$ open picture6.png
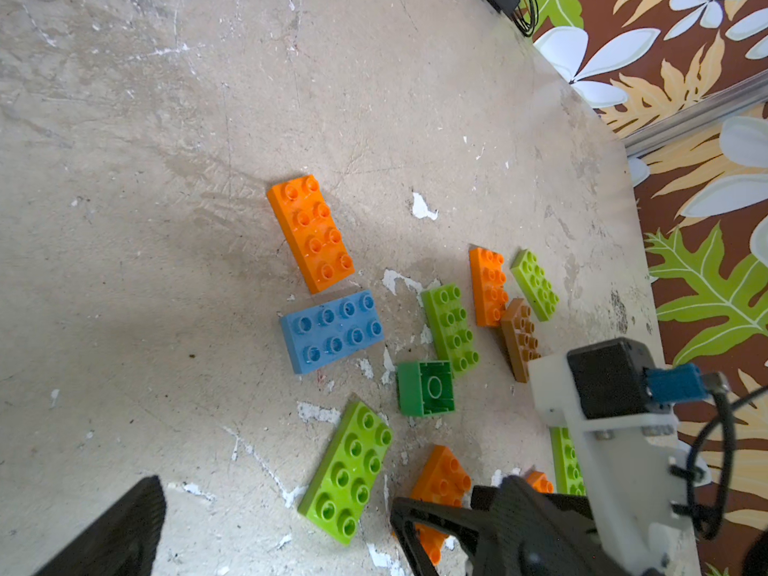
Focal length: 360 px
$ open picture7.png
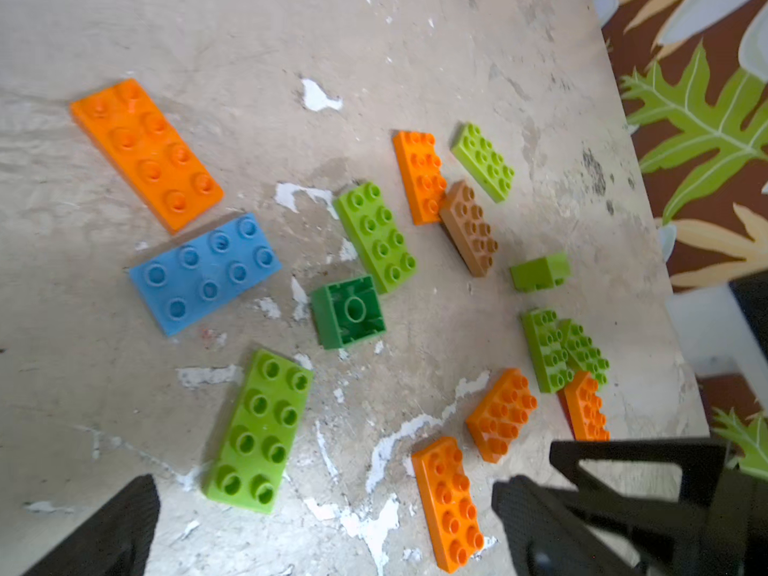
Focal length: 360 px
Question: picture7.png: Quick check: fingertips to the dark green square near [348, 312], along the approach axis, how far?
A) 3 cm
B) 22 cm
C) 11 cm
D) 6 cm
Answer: C)

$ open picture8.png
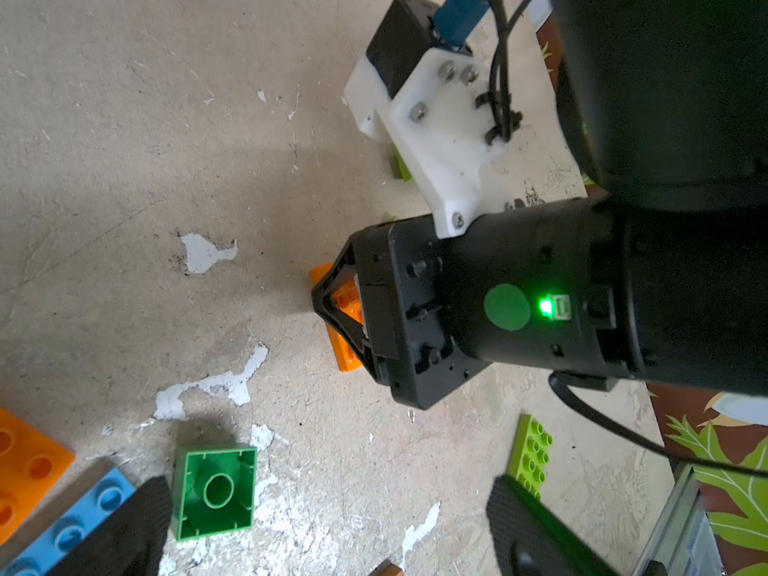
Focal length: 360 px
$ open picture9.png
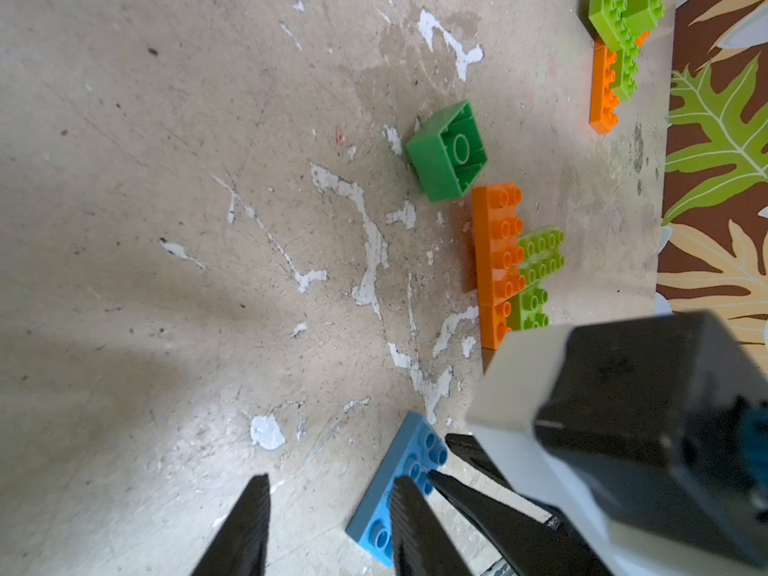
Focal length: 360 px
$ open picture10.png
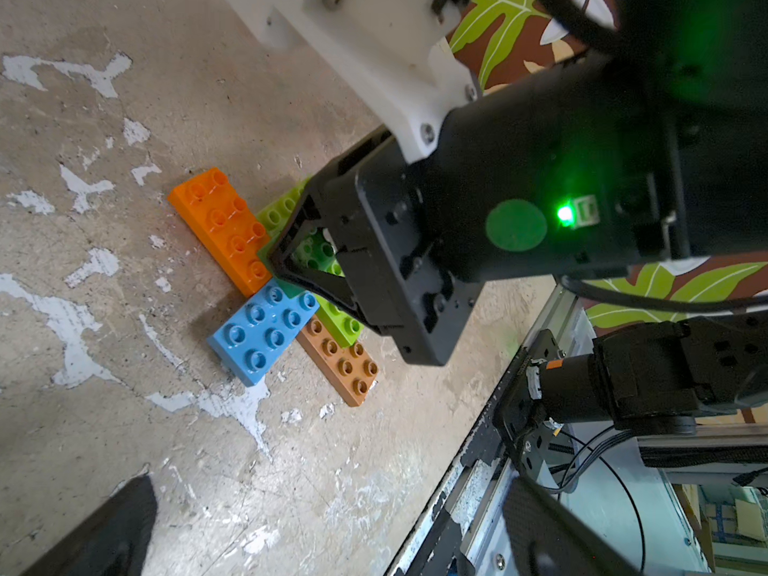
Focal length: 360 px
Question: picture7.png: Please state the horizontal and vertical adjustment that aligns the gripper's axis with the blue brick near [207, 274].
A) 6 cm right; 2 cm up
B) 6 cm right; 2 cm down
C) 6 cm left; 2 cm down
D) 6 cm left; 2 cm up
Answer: D)

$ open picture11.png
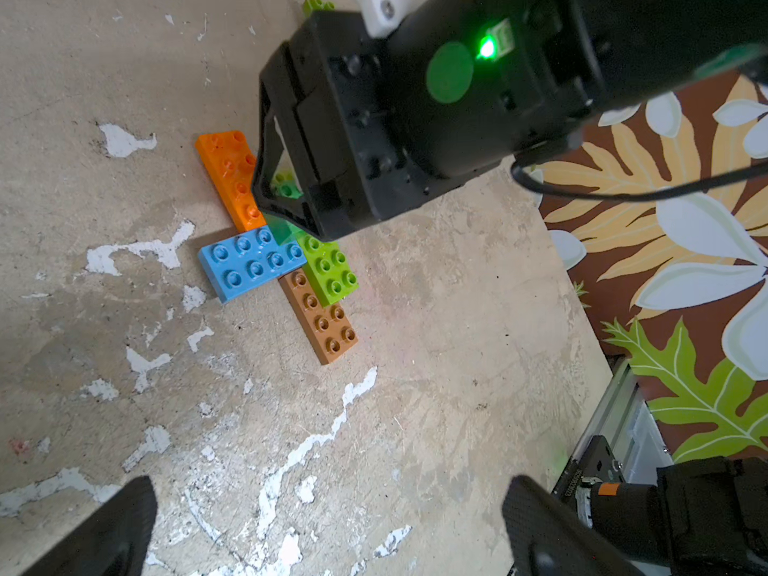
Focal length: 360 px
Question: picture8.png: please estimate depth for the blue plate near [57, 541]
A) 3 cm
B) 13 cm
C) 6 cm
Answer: B)

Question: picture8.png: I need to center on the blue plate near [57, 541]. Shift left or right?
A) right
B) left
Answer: B)

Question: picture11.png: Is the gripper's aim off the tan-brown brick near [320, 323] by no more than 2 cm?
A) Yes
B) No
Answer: B)

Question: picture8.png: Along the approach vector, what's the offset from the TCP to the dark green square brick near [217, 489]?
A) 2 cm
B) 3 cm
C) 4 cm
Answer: C)

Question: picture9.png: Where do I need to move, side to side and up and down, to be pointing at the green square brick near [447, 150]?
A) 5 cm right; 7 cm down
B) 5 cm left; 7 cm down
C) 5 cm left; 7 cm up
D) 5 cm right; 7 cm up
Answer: D)

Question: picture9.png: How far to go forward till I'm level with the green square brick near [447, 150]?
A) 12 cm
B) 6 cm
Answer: A)

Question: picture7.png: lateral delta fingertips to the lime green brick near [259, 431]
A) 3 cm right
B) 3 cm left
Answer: B)

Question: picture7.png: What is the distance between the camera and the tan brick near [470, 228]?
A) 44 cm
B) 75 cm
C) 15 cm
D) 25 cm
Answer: D)

